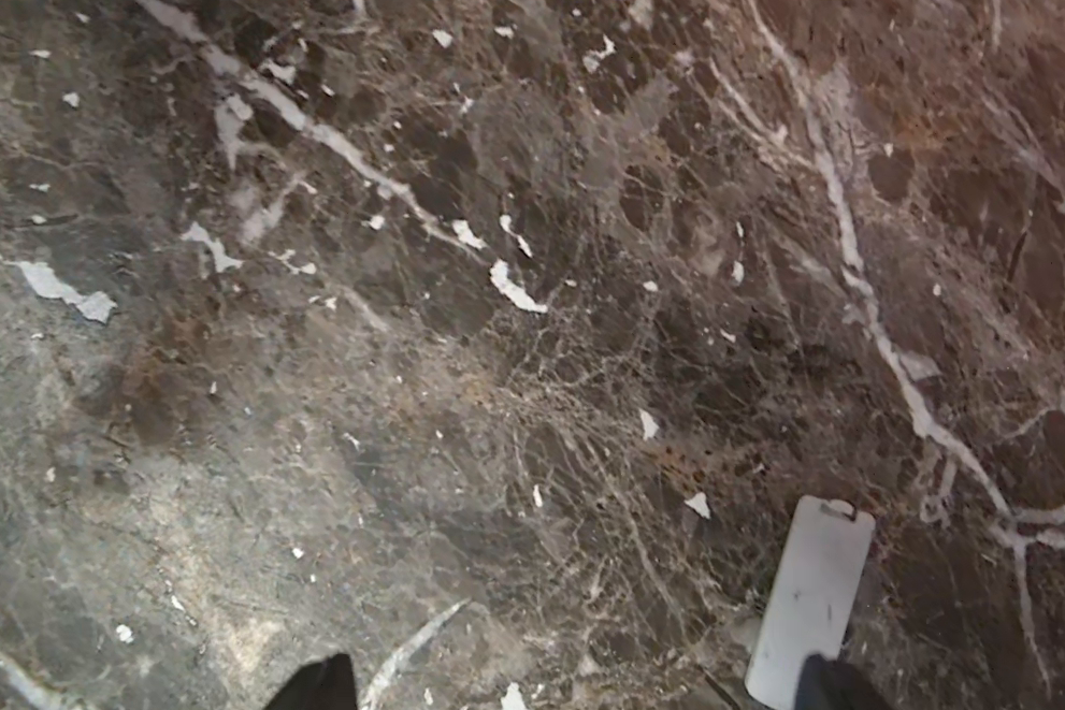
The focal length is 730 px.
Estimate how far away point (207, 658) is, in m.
0.213
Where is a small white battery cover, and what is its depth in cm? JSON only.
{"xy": [812, 598], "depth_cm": 21.9}
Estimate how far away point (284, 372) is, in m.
0.221
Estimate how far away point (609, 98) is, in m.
0.236
